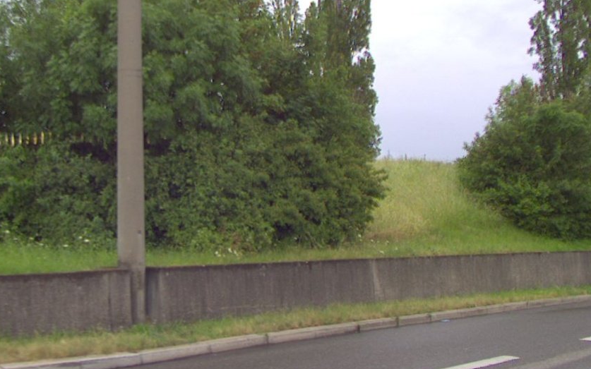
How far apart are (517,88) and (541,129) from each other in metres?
6.40

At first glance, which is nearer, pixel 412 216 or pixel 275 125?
pixel 275 125

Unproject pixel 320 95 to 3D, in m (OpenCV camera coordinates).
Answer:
(0.62, -2.35, 20.08)

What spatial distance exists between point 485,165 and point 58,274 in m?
23.6

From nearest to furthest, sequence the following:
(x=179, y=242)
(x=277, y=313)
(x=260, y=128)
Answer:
(x=277, y=313) < (x=179, y=242) < (x=260, y=128)

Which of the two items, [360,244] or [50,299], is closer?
[50,299]

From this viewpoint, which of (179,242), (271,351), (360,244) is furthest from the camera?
(360,244)

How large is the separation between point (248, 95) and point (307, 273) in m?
5.07

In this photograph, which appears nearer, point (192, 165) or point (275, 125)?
point (192, 165)

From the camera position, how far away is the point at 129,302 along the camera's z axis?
10.7 m

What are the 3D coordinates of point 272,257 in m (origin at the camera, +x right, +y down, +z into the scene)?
(-0.49, 1.46, 14.65)

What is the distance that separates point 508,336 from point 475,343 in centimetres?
118

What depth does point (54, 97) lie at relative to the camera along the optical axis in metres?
15.2

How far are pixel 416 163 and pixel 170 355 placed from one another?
27.5m

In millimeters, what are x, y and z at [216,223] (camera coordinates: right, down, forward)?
(-1764, 827, 15556)

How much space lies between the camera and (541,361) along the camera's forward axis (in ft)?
32.7

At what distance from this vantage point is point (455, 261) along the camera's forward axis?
64.2ft

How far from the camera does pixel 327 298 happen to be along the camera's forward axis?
1497 cm

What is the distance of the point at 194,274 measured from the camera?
1200 cm

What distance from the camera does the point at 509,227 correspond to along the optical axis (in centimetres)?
2749

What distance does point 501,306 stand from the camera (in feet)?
58.6

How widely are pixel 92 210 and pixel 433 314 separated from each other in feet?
24.9

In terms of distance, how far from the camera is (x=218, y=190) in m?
15.1
